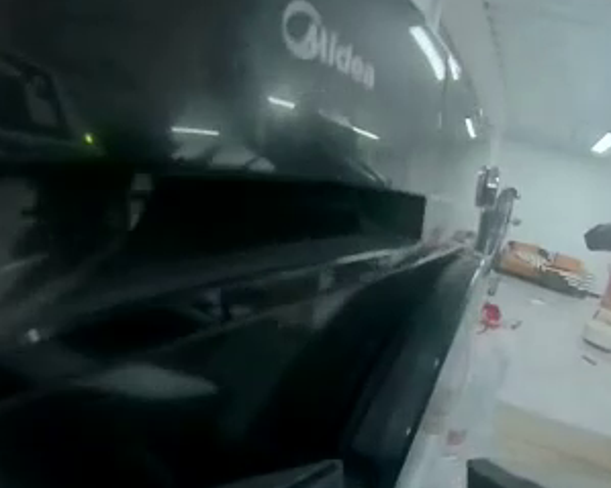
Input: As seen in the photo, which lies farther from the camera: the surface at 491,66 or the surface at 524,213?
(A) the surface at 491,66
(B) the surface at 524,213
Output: (B) the surface at 524,213
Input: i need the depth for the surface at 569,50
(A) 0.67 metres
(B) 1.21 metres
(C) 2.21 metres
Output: (C) 2.21 metres
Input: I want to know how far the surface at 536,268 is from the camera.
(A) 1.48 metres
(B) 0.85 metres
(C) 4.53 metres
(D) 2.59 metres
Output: (C) 4.53 metres
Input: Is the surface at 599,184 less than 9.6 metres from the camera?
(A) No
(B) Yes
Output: (B) Yes
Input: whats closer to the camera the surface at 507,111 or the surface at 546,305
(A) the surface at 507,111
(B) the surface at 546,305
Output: (B) the surface at 546,305
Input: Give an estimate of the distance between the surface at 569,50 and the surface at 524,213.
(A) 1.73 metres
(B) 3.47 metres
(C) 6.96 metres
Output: (B) 3.47 metres
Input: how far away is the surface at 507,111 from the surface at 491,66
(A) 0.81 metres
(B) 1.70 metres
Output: (B) 1.70 metres
